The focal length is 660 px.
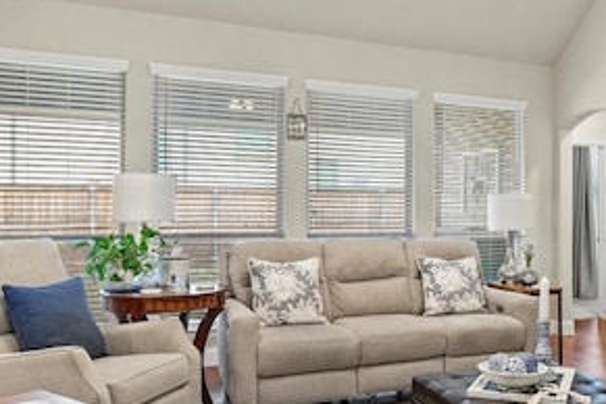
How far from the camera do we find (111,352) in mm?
3469

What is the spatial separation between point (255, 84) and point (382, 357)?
2.62m

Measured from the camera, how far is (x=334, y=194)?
18.9 ft

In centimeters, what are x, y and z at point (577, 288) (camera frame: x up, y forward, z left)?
(-107, 775, -341)

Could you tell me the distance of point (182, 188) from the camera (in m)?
5.40

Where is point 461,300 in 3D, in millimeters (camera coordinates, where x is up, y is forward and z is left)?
(-677, 4404, -1090)

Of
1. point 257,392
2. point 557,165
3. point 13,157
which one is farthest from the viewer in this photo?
point 557,165

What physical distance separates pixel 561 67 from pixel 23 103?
4619 millimetres

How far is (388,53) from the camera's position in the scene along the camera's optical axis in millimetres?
5826

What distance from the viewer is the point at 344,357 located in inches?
150

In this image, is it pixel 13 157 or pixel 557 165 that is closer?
pixel 13 157

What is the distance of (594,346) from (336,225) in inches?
98.7

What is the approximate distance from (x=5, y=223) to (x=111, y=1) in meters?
1.77

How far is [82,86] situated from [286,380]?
9.12 feet

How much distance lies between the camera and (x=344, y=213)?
577cm

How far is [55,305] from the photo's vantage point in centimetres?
330

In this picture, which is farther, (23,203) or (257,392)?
(23,203)

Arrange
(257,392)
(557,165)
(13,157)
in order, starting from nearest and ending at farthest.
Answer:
1. (257,392)
2. (13,157)
3. (557,165)

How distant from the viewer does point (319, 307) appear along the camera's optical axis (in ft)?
13.8

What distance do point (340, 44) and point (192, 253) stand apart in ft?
6.99

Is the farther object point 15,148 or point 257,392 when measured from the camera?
point 15,148

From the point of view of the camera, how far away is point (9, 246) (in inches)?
141

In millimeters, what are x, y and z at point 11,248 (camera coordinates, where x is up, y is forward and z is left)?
(-233, 3557, 1405)
